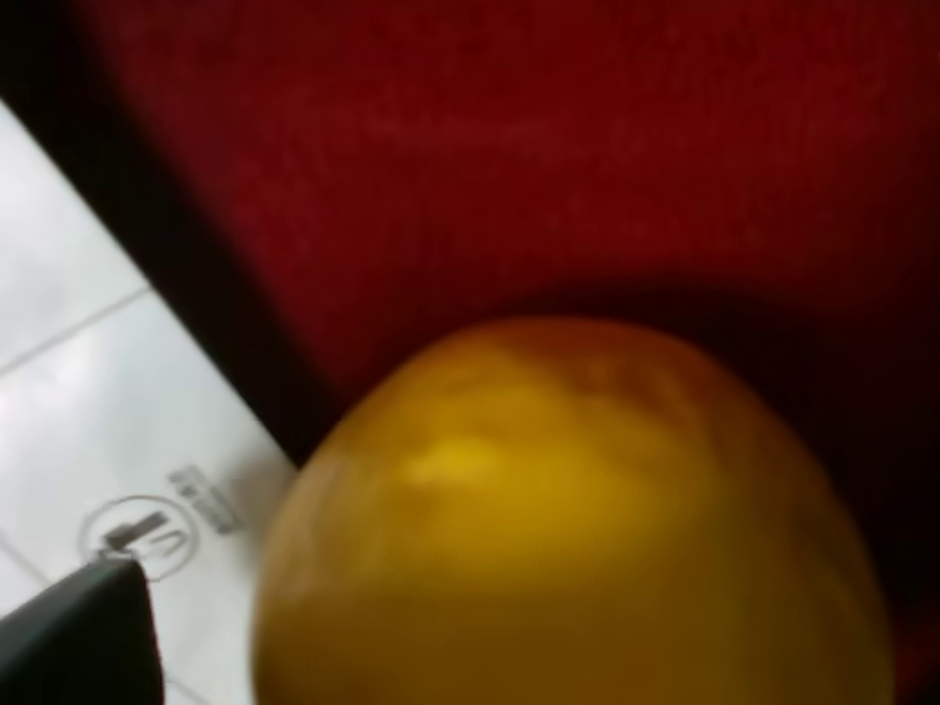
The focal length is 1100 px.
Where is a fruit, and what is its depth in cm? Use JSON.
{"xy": [574, 554], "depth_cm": 9.8}
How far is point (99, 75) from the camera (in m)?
0.122
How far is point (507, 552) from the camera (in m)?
0.099
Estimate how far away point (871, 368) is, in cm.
14.2
